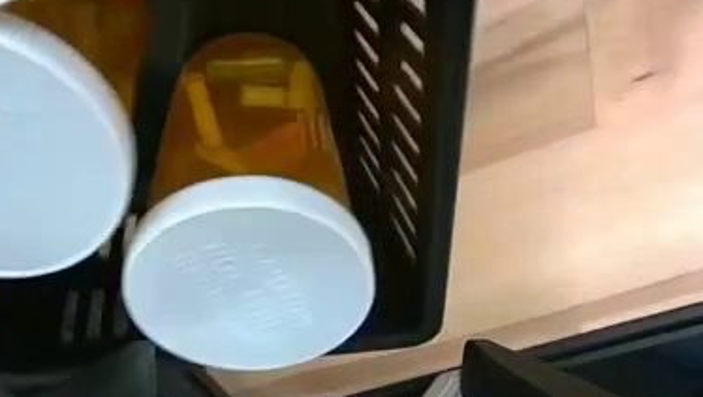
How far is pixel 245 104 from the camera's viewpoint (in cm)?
12.4

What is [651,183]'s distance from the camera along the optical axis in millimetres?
198

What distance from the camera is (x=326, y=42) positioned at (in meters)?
0.15

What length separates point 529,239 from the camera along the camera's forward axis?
20.8 cm

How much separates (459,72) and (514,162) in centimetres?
8.6

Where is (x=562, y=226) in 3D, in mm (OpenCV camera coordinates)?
(66, 10, 206)

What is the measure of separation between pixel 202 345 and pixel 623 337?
7.67 inches

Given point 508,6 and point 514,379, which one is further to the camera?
point 508,6

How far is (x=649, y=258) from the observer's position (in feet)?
0.73

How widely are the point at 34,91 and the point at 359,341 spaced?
9.2cm

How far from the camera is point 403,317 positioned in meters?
0.14

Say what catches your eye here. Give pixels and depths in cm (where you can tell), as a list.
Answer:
- black tray [414,136]
- pill bottles [243,194]: 9.6 cm

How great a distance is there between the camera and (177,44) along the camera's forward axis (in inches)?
5.71

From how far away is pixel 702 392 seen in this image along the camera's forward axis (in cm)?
26.7

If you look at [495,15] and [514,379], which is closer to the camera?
[514,379]

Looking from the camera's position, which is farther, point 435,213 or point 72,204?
point 435,213

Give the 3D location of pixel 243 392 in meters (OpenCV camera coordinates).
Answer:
(-0.047, 0.084, 0.254)
